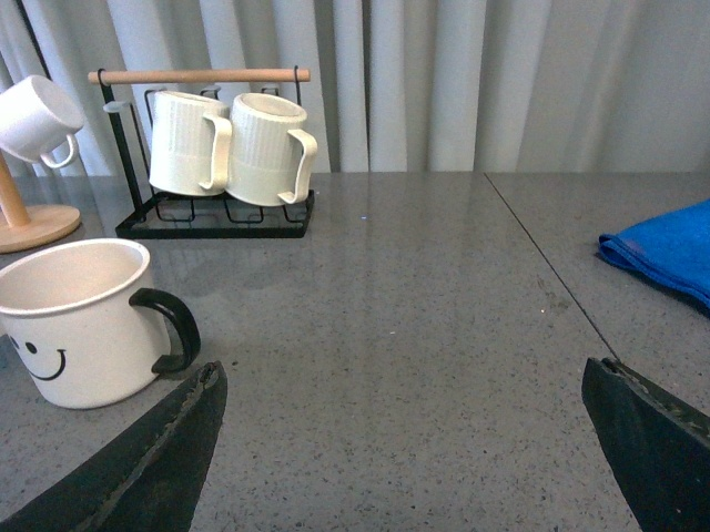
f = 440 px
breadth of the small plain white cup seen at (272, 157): 3 inches
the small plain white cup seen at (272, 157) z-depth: 18 inches
